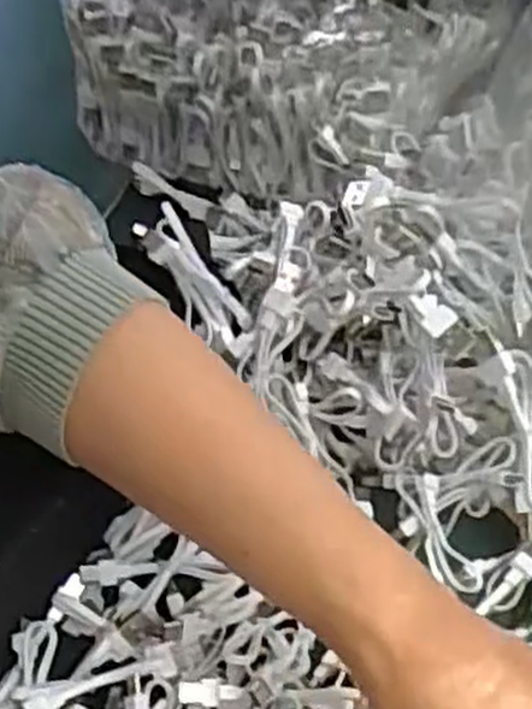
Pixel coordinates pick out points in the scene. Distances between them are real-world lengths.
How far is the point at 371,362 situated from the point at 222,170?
0.558 ft

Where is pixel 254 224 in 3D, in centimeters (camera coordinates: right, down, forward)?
(-0.6, -6.8, 55.2)

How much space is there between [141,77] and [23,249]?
25.4 centimetres

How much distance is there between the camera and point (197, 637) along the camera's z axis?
0.370m

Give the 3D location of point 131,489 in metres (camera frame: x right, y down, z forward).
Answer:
(-0.048, 0.048, 0.340)

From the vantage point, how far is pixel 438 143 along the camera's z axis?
44.3 cm

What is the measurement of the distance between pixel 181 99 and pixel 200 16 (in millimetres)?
44

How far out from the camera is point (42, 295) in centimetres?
32.1

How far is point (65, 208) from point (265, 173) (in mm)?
240

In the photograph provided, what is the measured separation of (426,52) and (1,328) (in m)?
0.310

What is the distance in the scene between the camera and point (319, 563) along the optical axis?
0.901 feet

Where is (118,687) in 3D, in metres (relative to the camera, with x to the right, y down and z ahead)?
(-0.058, 0.131, 0.363)

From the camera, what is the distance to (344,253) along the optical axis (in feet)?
1.408

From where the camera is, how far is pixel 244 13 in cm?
53.8

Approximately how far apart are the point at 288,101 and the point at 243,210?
65 mm

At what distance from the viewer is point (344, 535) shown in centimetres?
28.2

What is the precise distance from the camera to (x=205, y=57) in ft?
1.738

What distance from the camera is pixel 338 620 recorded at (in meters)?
0.272
